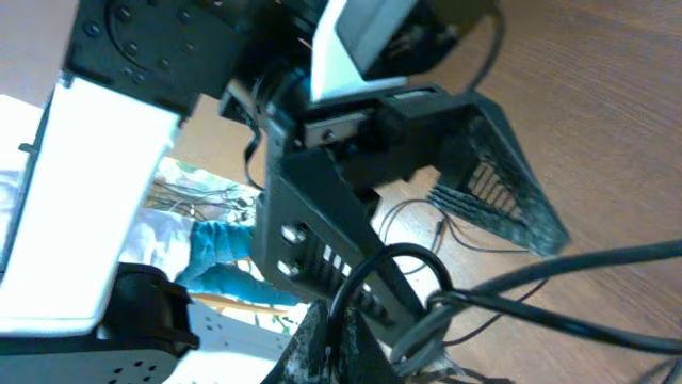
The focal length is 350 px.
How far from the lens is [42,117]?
0.17m

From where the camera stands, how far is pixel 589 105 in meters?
0.45

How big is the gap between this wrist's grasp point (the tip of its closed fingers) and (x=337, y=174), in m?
0.05

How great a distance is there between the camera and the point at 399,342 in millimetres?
114

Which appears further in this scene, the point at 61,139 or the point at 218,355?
the point at 218,355

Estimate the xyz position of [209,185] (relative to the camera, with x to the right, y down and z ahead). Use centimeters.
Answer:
(-98.7, -4.8, 265.4)

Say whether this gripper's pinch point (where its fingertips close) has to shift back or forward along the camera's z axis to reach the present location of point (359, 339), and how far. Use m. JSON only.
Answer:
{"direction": "back", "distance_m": 0.025}

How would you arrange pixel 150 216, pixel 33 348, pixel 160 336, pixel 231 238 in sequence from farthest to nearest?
pixel 231 238
pixel 150 216
pixel 160 336
pixel 33 348

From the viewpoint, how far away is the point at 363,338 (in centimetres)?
7.1

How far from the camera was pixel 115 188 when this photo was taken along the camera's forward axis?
0.19 metres

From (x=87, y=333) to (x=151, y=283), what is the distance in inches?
2.87

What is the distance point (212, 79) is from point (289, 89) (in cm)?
4.3

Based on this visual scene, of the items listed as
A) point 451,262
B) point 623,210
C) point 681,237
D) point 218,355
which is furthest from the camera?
point 451,262

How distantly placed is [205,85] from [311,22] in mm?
64

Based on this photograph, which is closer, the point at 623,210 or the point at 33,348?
the point at 33,348

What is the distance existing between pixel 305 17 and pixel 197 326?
11.28 inches

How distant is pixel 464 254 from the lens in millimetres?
513

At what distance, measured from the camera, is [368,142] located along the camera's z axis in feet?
0.54

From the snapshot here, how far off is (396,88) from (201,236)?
4.196 ft

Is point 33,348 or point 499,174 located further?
point 33,348

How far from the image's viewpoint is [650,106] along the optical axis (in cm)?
40.7

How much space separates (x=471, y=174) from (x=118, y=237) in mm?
210

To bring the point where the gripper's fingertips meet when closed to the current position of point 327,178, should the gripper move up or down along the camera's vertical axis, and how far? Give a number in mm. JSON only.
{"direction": "up", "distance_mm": 39}

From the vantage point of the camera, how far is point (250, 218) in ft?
9.26

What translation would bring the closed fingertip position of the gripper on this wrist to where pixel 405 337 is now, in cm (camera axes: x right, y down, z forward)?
(2.2, 1.2, 1.6)

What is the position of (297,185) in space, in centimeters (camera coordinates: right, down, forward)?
(-1.3, -0.2, 11.1)

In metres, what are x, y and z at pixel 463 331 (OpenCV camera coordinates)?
(0.175, 0.195, 0.481)
